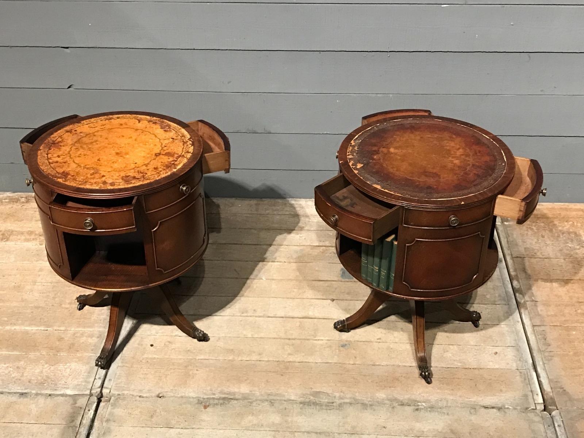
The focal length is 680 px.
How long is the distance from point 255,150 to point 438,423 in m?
1.80

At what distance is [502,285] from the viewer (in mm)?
3332

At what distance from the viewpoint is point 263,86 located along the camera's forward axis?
3.53m

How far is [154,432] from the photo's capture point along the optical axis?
2.63 metres

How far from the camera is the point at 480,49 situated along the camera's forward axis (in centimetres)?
337

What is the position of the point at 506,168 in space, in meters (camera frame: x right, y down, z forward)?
(0.82, -0.19, 2.58)

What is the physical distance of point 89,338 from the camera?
120 inches

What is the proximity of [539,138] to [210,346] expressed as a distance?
2.08 m

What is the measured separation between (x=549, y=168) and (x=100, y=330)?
254 cm

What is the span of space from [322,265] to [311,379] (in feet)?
2.50

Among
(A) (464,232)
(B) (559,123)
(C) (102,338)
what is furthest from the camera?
(B) (559,123)

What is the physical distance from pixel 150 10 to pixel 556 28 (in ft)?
6.49

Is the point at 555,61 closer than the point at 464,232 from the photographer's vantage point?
No

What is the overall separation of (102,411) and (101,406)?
3 cm

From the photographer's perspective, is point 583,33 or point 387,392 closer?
point 387,392

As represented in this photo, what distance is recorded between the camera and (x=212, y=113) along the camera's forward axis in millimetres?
3633

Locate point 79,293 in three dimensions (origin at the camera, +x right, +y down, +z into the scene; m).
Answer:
(-1.04, 0.36, 3.30)

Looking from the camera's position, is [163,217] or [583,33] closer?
[163,217]

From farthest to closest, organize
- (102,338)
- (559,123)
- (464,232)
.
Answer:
(559,123), (102,338), (464,232)

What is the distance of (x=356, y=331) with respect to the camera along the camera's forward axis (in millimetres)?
3080

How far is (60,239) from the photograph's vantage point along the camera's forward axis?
8.46ft

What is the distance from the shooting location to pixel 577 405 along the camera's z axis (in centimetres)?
271

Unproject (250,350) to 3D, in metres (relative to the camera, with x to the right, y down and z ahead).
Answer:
(-0.18, 0.58, 2.99)
